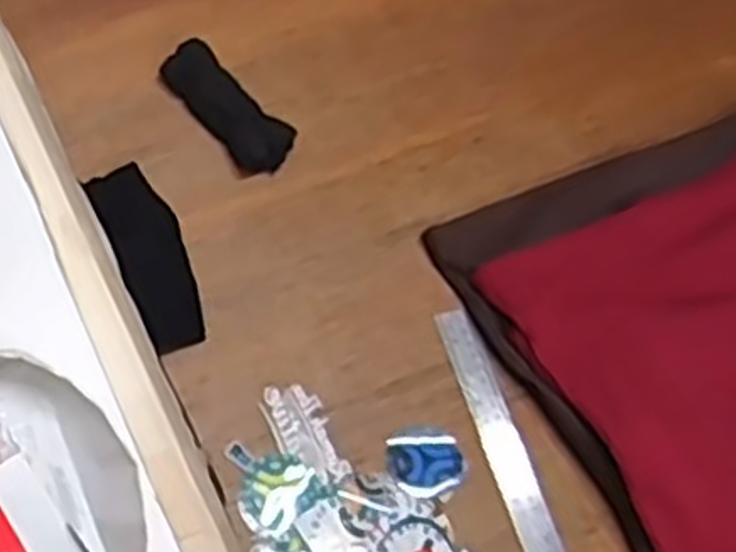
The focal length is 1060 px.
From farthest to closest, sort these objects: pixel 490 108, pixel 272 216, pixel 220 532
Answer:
pixel 490 108
pixel 272 216
pixel 220 532

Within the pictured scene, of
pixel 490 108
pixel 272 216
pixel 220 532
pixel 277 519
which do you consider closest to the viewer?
pixel 220 532

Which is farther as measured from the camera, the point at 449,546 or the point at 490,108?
the point at 490,108

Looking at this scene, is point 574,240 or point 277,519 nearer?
point 277,519

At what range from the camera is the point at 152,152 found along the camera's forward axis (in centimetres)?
85.3

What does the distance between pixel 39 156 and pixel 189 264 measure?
19.7 cm

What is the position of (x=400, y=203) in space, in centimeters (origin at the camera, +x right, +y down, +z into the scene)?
(2.3, -6.1, 89.9)

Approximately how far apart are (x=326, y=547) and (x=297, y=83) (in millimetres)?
388

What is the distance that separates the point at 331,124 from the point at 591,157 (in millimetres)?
225

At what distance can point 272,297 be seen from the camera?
826 mm

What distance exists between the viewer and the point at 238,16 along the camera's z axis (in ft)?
3.017

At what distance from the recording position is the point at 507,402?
2.795ft

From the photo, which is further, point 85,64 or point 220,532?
point 85,64

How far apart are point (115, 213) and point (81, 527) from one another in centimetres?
32.0

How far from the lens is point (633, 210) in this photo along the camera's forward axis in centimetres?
94.1

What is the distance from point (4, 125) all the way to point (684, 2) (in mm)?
665

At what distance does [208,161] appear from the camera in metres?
0.862

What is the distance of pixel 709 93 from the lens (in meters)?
1.018

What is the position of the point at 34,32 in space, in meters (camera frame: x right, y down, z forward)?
(-0.284, -0.209, 0.865)

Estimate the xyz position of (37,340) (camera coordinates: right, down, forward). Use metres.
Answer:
(-0.192, 0.038, 0.594)

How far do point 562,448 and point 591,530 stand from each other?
2.43 inches

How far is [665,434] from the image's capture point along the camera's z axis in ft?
2.652

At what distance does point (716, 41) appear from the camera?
1.029 m
